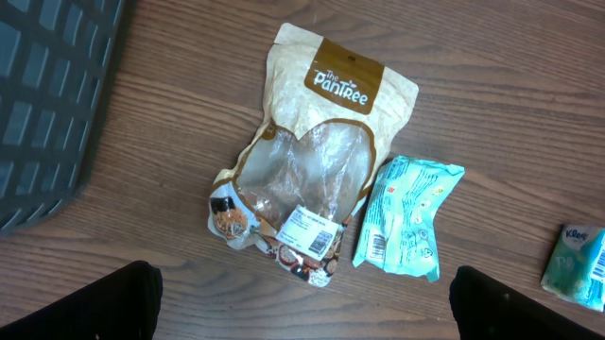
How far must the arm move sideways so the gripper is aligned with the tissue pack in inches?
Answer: 10.5 right
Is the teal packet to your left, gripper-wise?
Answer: no
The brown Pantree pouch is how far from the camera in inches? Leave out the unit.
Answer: 11.0
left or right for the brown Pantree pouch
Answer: right
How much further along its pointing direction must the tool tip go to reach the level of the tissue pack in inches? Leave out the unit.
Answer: 6.2
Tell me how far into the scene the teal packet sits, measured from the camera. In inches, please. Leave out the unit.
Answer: 11.5
